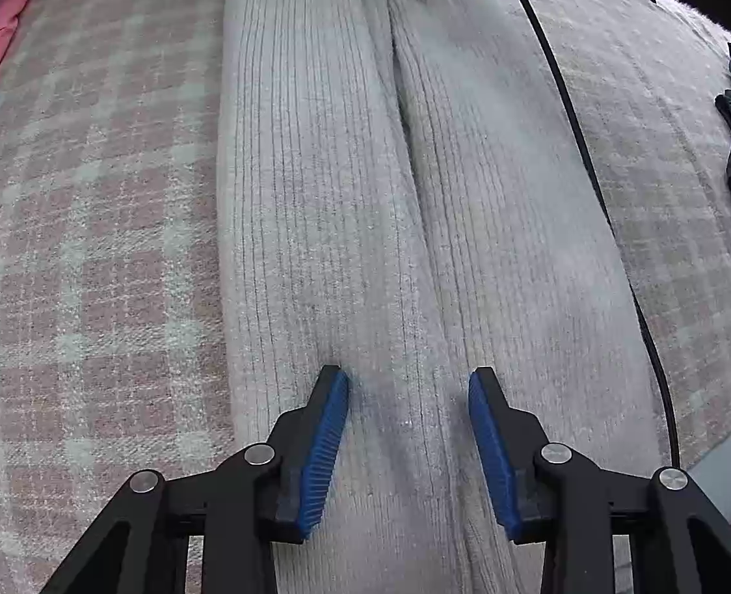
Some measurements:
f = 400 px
Q1. closest to cam between point (388, 553) and point (375, 102)? Format: JSON
A1. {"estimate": "point (388, 553)"}

Q2. From point (311, 213), how far is point (110, 126)? Report lengths in mm. A rough figure will do. Format: JSON
A2. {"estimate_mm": 121}

Q3. Is point (554, 352) nearer to the point the photo was taken from than point (586, 140)? Format: JSON
A3. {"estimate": true}

Q4. Can you tell me which is farther away, point (341, 316) or point (110, 126)? Format: JSON
A4. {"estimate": "point (110, 126)"}

Q5. I want to know how far point (311, 213) is from the camera. Report lengths in mm. A rough figure will do. Format: JSON
A5. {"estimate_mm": 136}

